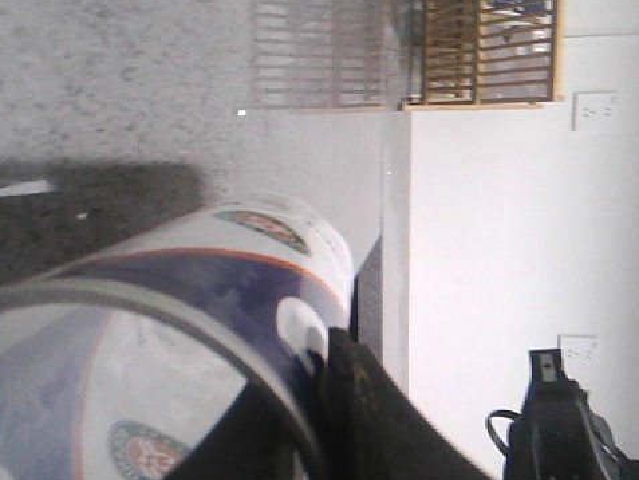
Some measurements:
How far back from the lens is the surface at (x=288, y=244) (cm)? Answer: roughly 18.4 cm
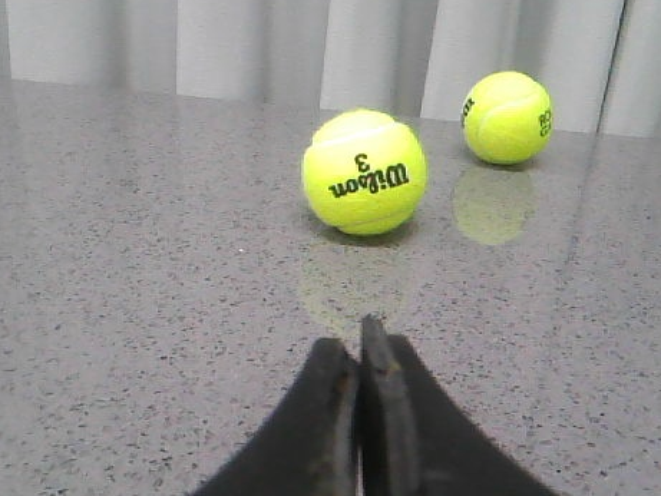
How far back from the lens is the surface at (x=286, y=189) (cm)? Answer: roughly 48.0 cm
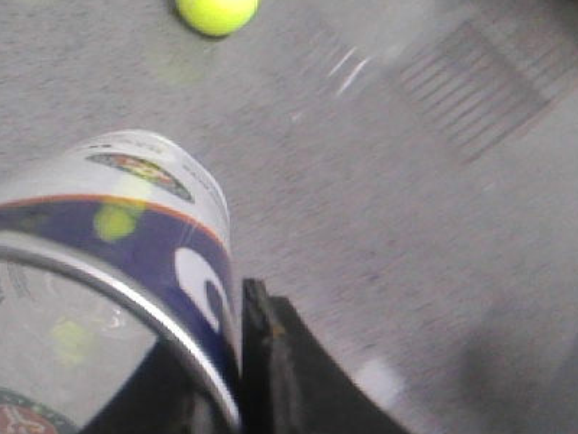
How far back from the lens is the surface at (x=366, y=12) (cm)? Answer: roughly 76.7 cm
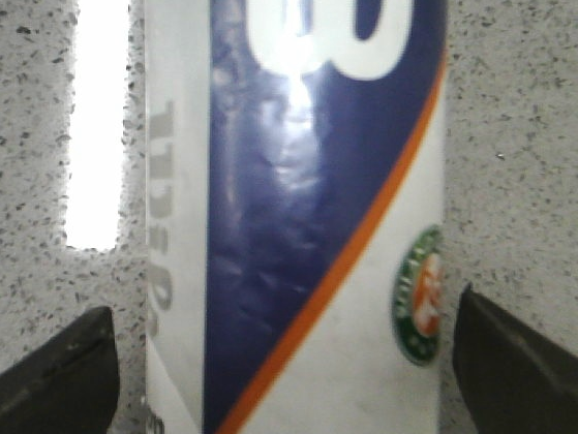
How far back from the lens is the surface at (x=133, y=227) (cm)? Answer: roughly 16.3 cm
